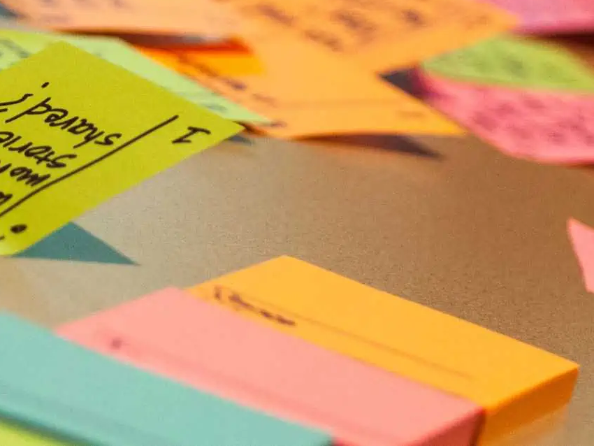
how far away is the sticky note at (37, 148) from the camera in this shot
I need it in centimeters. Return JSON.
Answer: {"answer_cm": 37.9}
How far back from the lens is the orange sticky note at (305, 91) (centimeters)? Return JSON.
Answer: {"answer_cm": 48.0}
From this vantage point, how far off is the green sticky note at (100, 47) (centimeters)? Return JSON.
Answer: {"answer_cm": 46.2}
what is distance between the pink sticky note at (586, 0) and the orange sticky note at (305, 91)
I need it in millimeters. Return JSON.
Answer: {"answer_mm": 209}
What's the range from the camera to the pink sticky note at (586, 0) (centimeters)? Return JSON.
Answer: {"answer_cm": 64.8}
